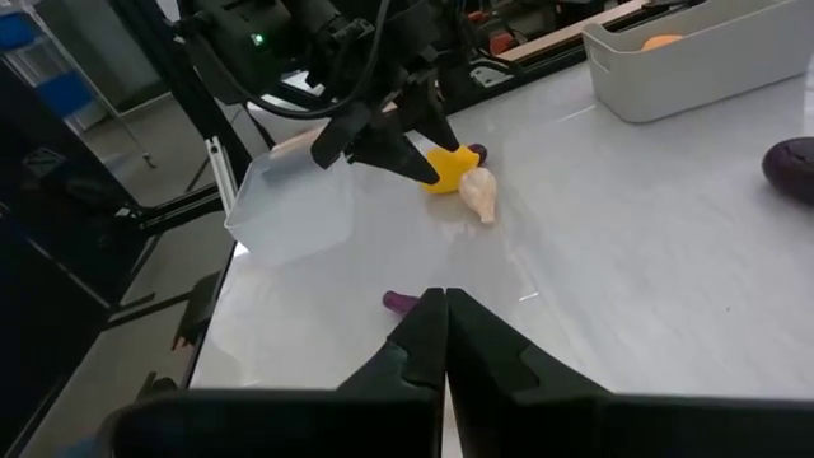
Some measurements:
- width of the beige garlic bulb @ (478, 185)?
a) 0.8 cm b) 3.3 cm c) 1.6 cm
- b
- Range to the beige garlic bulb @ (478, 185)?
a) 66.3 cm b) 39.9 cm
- b
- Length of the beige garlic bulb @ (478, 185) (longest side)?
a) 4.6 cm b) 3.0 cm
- a
